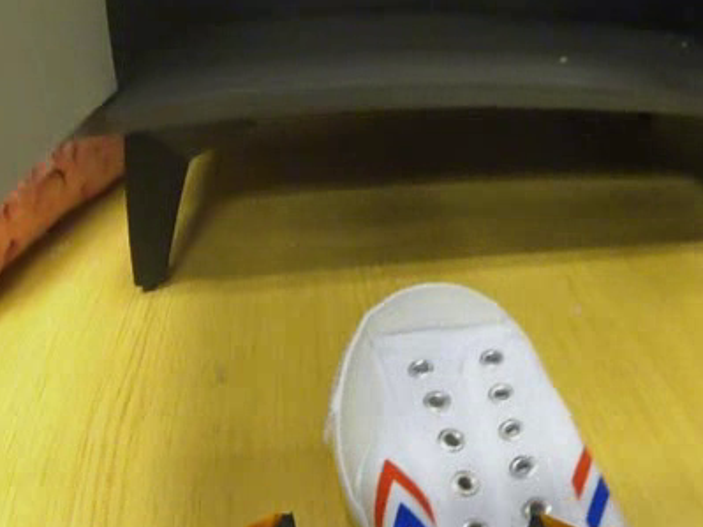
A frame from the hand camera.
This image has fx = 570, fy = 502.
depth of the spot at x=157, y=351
0.264 meters
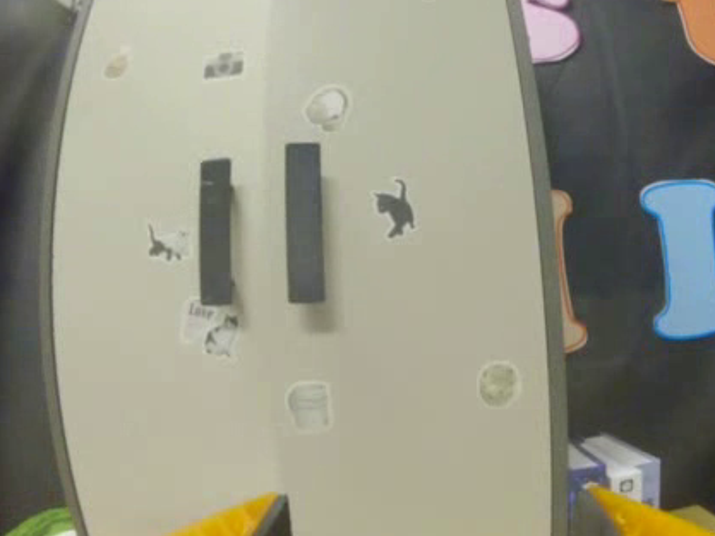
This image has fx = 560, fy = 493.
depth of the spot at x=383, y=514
0.405 meters
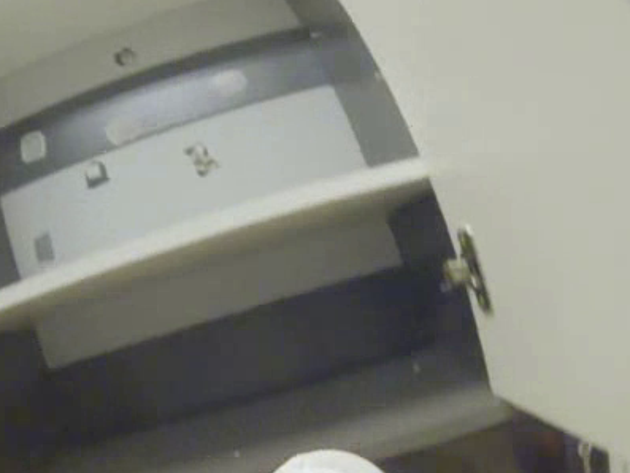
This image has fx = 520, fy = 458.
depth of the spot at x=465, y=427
0.320 meters
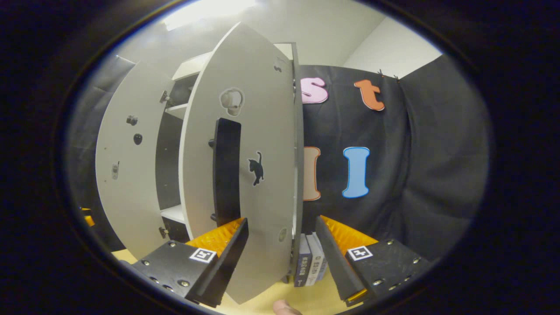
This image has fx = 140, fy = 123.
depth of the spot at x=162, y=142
0.401 meters
